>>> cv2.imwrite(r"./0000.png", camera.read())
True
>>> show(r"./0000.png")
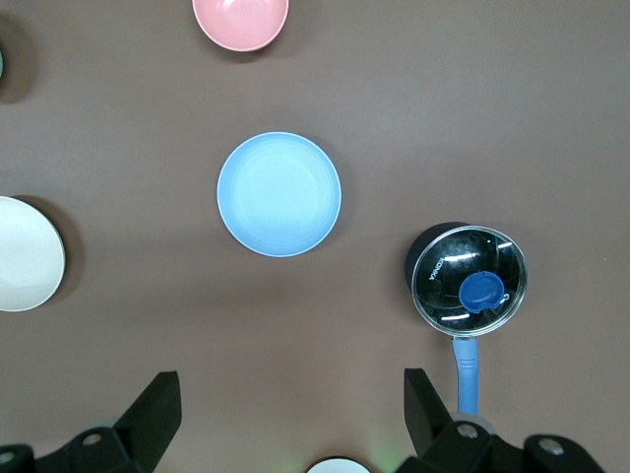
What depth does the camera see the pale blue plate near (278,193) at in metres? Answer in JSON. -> {"answer_m": 0.625}
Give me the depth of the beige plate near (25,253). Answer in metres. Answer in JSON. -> {"answer_m": 0.629}
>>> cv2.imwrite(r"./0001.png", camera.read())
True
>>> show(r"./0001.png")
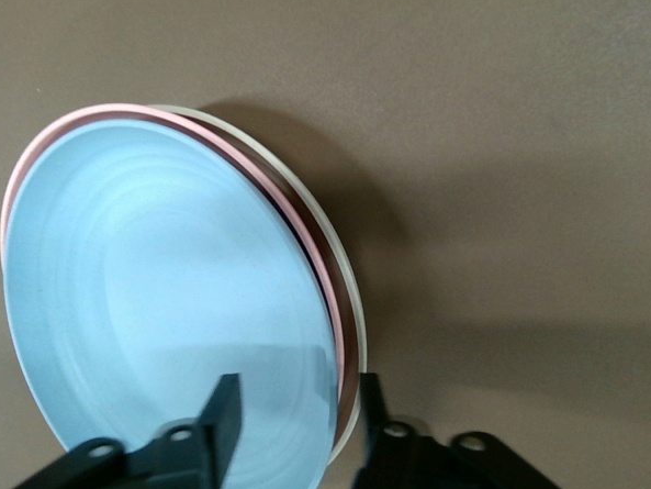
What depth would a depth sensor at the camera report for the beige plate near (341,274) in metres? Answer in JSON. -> {"answer_m": 0.170}
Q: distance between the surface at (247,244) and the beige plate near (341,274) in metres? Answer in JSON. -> {"answer_m": 0.048}
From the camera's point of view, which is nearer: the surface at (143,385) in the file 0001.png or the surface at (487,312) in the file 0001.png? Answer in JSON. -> {"answer": "surface at (487,312) in the file 0001.png"}
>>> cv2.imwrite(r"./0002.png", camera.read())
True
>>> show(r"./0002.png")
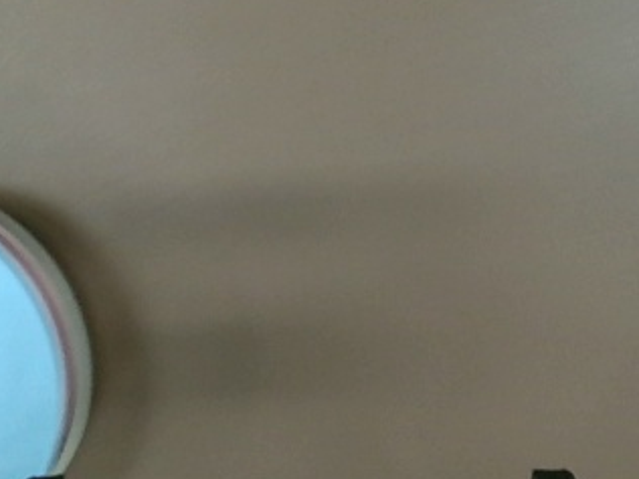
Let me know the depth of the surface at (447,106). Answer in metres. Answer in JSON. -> {"answer_m": 0.389}
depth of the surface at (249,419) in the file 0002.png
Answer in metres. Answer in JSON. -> {"answer_m": 0.436}
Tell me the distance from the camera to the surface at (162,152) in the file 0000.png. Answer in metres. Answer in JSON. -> {"answer_m": 0.620}
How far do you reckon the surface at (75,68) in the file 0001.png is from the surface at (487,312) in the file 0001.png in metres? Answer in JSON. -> {"answer_m": 0.240}
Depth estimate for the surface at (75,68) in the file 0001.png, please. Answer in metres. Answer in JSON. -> {"answer_m": 0.227}
